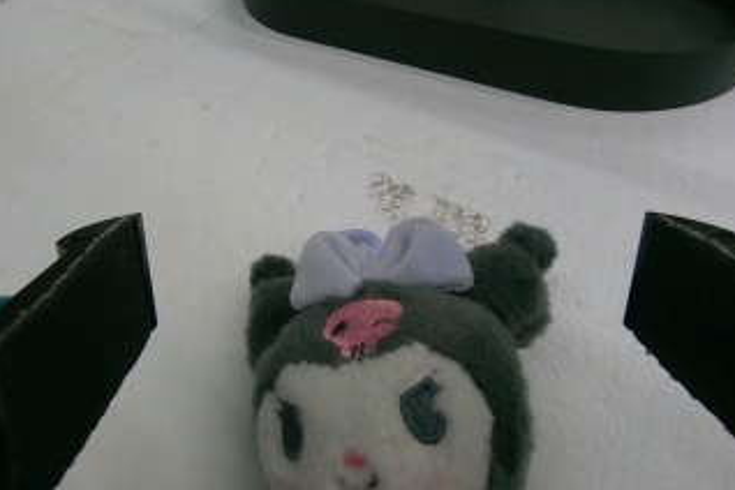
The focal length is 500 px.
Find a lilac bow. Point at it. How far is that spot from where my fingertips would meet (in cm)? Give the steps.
Where the fingertips would meet: at (374, 241), depth ≈ 11.2 cm
Lilac bow: at (347, 257), depth ≈ 13.4 cm
Forward = object depth - fingertip depth = 13.4 - 11.2 = 2.2 cm
Right of the fingertips ≈ -0.5 cm
Down from the fingertips ≈ 0.6 cm
Straight-line distance = √(forward² + right² + down²) = √(2.2² + (-0.5)² + 0.6²) = 2.3 cm
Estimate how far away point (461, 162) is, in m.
0.21
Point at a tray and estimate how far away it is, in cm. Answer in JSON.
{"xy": [611, 21], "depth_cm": 26.5}
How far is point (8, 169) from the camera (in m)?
0.23
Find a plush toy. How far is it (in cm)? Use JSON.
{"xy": [391, 322], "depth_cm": 10.9}
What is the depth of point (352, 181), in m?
0.21
